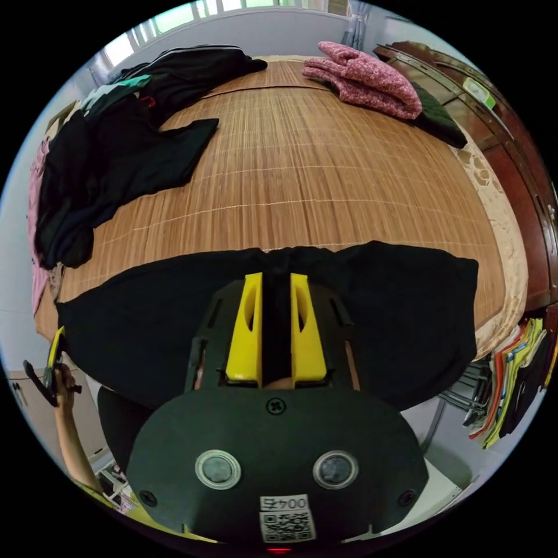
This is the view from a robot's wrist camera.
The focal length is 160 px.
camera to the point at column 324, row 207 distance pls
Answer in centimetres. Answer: 25.4 centimetres from the camera.
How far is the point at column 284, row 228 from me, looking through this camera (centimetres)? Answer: Looks like 24.9 centimetres.
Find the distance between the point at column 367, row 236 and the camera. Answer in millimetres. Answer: Approximately 244 millimetres.
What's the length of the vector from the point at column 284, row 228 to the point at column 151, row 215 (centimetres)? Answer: Somewhere around 28.2 centimetres.
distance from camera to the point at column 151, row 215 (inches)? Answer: The camera is 10.4 inches from the point at column 151, row 215.
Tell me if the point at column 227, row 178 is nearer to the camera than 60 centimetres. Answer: yes
